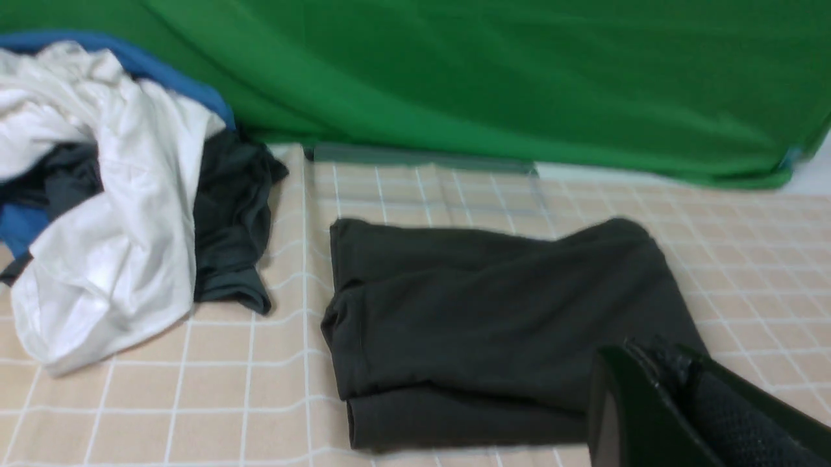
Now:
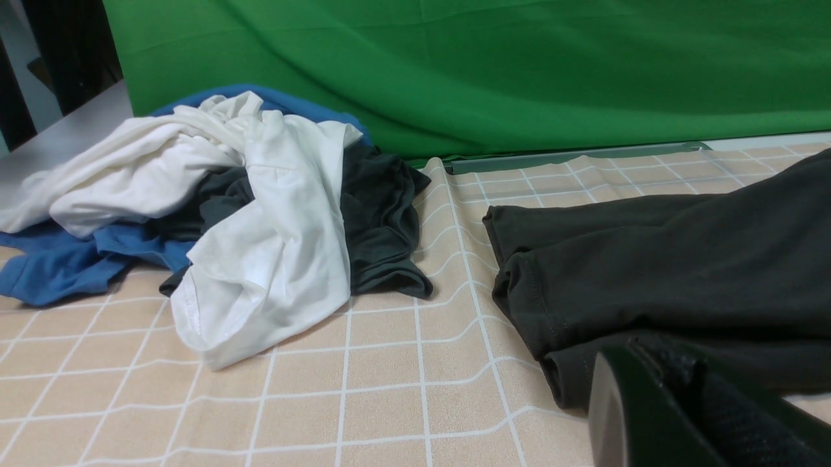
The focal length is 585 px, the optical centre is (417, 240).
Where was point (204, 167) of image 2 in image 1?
[52, 142]
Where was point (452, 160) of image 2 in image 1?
[314, 142]
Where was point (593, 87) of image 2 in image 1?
[454, 101]
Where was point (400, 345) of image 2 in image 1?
[232, 365]
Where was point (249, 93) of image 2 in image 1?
[108, 54]
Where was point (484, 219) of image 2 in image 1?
[331, 228]
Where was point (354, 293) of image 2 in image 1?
[197, 301]
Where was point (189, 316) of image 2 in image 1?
[30, 315]
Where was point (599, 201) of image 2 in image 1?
[434, 222]
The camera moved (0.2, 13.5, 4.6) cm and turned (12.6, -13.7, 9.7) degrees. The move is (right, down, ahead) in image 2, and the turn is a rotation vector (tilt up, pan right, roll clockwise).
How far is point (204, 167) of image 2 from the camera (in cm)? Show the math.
In image 1: (52, 142)
Lens distortion: small
With the camera's turn undone = (52, 142) rotated by (-12.6, 13.7, -9.7) degrees = (225, 320)
Disparity in y = 320 - 167 = 153 px
Pixels from centre = 320 - 240 = 80 px
Depth = (focal length · move down - pixels from centre · move ahead) / disparity = (585 · 13.5 - 80 · 4.6) / 153 = (7897.5 - 368) / 153 = 7529.5 / 153 = 49.2 cm
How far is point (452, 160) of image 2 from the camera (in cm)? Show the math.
In image 1: (314, 142)
Lens distortion: small
With the camera's turn undone = (314, 142) rotated by (-12.6, 13.7, -9.7) degrees = (451, 279)
Disparity in y = 279 - 160 = 119 px
Pixels from centre = 279 - 240 = 39 px
Depth = (focal length · move down - pixels from centre · move ahead) / disparity = (585 · 13.5 - 39 · 4.6) / 119 = (7897.5 - 179.4) / 119 = 7718.1 / 119 = 64.9 cm
